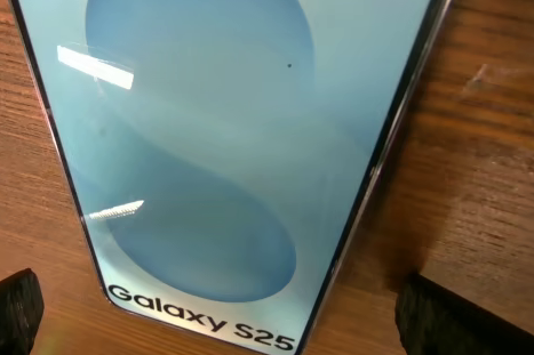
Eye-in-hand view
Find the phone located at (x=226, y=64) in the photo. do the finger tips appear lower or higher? lower
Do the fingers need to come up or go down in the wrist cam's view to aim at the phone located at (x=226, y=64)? up
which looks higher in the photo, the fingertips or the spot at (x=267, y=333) the fingertips
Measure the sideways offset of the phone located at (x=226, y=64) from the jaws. right: 0.001 m
